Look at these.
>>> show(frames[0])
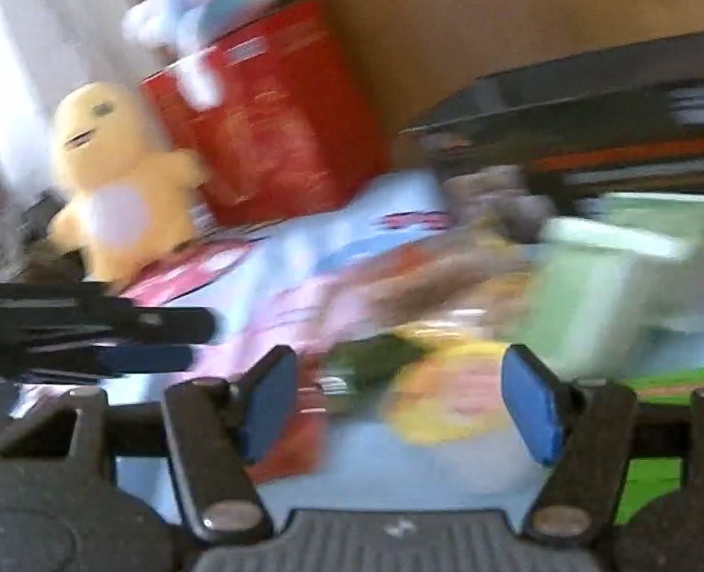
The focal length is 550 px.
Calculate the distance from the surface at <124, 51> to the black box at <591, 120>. Around 30.1 inches
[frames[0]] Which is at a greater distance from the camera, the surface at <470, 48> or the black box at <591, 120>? The surface at <470, 48>
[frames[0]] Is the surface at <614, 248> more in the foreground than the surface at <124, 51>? Yes
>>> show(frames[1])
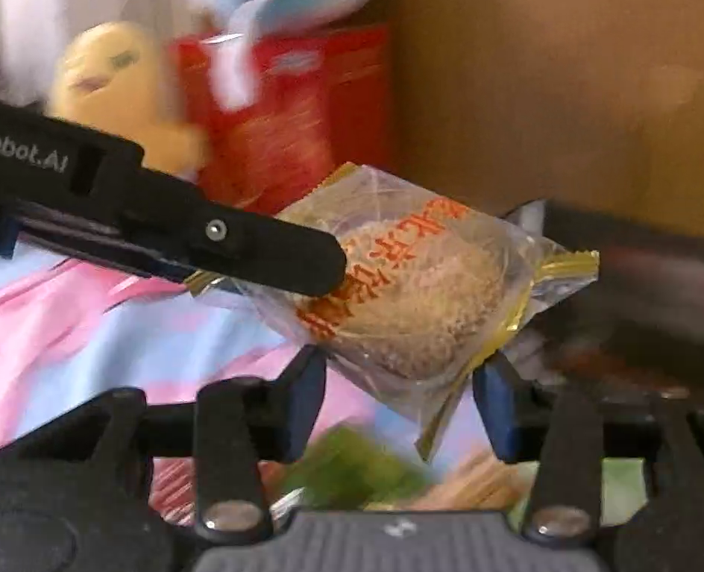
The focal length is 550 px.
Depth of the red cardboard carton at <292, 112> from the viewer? Around 17.2 inches
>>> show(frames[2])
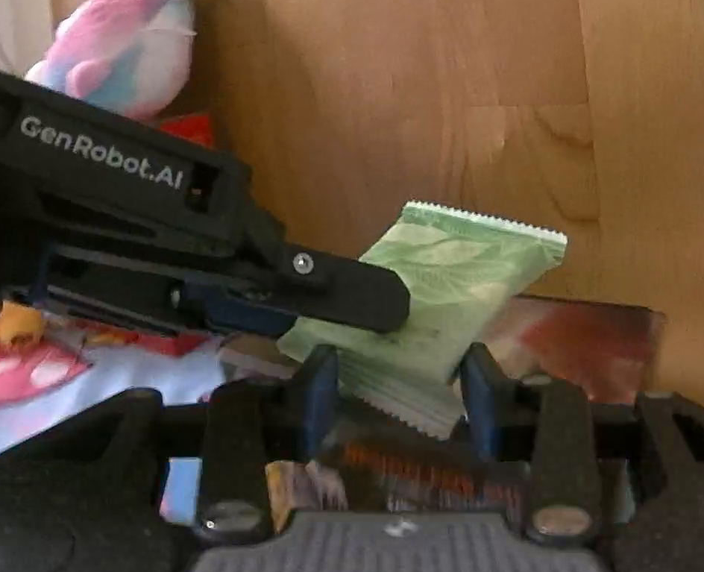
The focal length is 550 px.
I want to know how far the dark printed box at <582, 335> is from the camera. Around 9.8 inches
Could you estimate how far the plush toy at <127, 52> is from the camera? Around 15.0 inches
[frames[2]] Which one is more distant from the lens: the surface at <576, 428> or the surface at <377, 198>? The surface at <377, 198>
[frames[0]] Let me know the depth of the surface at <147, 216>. Around 22.4 inches
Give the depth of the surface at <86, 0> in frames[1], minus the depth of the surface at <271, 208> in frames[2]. 5.8 inches
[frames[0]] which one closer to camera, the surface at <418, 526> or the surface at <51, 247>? The surface at <418, 526>
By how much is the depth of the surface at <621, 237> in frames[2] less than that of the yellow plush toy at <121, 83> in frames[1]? 4.1 inches
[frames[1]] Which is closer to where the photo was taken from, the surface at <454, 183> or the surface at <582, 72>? The surface at <582, 72>
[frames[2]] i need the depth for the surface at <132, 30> Around 15.0 inches
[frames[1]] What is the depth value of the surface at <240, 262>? Around 5.0 inches
